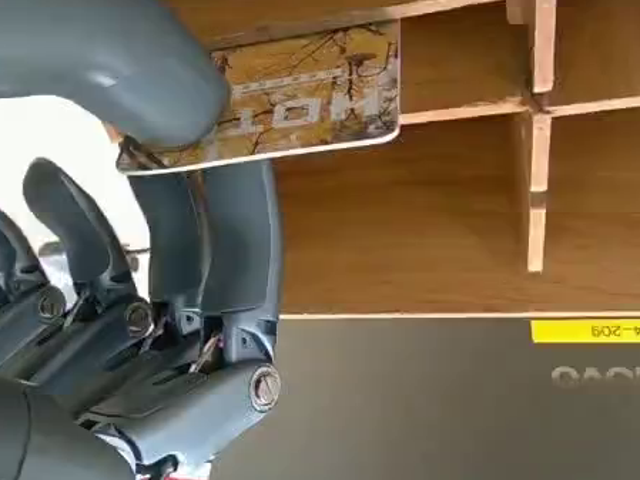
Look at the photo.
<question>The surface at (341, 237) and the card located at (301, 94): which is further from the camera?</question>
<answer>surface at (341, 237)</answer>
